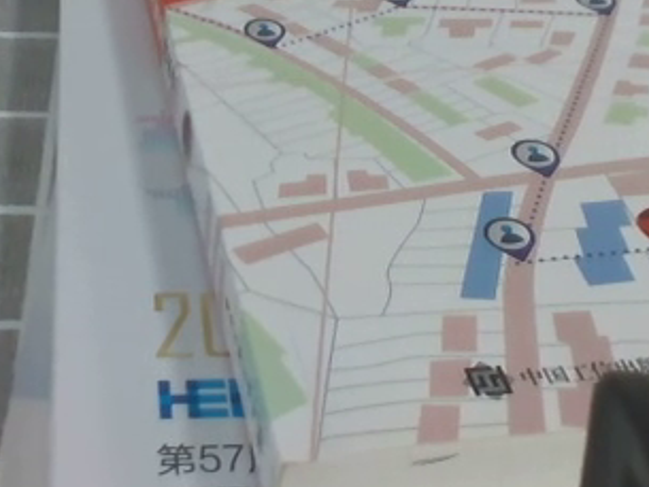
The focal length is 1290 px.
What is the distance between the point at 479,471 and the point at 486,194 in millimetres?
68

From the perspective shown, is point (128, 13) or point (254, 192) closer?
point (254, 192)

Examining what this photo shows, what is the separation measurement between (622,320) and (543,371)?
0.022 metres

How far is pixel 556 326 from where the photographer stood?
260mm

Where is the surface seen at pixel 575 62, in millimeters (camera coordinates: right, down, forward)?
(61, -45, 325)

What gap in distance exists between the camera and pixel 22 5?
395 millimetres

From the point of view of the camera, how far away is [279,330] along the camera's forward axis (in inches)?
10.05

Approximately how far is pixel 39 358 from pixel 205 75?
81mm

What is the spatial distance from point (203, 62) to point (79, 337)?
3.23 inches

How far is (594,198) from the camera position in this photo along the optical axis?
0.288m

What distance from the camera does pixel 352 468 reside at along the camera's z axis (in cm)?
23.7

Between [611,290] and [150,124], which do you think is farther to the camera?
[150,124]

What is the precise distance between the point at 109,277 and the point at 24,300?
29mm

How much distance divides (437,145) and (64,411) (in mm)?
104

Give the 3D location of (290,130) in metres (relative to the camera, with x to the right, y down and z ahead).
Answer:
(-0.008, -0.026, 0.299)

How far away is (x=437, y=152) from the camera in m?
0.297

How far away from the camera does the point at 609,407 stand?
0.369 ft

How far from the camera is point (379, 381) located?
0.248 metres

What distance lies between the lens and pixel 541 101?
313 mm

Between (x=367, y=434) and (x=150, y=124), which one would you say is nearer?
(x=367, y=434)

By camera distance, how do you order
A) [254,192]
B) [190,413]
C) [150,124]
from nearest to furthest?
[190,413]
[254,192]
[150,124]

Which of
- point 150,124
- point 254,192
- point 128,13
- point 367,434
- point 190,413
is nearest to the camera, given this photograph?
point 367,434

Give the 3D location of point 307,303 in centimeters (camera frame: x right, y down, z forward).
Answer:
(-0.3, 1.2, 26.1)
